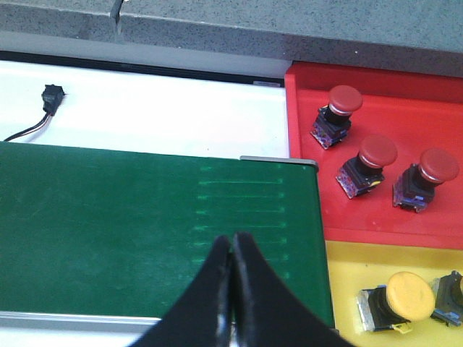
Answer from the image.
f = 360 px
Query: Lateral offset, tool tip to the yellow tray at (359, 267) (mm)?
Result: Close to 130 mm right.
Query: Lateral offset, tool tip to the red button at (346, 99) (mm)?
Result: Close to 123 mm right.
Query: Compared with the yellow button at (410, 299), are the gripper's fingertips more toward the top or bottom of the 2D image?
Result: The gripper's fingertips are nearer the top of the 2D image than the yellow button at (410, 299).
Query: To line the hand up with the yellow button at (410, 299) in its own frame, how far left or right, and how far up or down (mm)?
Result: You'd move 138 mm right and 126 mm down.
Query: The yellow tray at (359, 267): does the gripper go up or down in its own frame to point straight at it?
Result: Move the gripper down.
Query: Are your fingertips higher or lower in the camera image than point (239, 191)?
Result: In the camera image, the fingertips appear lower than point (239, 191).
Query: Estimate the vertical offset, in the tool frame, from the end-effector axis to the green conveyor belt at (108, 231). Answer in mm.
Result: Go 86 mm down.
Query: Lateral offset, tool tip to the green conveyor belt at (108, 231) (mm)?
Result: Close to 105 mm left.
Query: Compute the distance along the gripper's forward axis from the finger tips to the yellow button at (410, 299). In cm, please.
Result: Something like 12.9 cm.
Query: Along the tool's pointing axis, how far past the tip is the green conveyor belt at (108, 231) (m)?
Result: I'd say 0.162 m.
